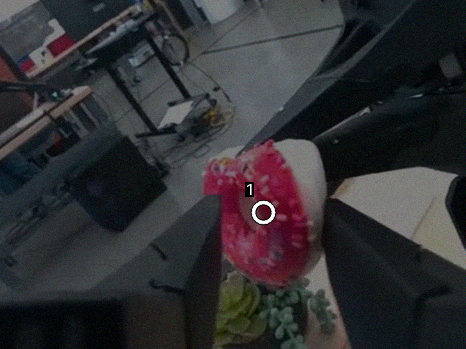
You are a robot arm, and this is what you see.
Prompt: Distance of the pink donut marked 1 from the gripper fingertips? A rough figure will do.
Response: 6 millimeters

